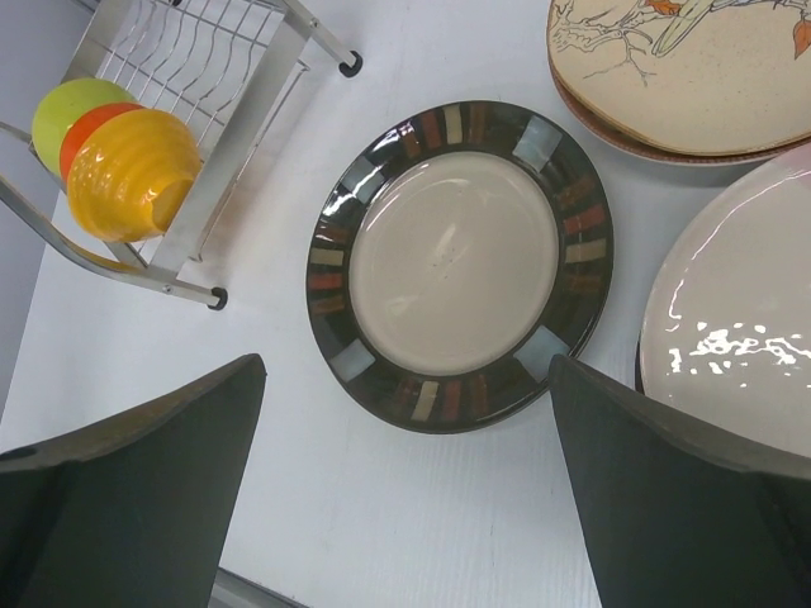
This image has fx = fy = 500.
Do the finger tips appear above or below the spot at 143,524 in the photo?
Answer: Above
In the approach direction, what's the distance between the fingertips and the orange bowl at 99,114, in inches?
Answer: Roughly 12.3 in
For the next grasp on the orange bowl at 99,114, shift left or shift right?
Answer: Left
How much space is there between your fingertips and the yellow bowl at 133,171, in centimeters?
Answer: Roughly 35.1 cm
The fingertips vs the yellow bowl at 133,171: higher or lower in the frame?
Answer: Lower
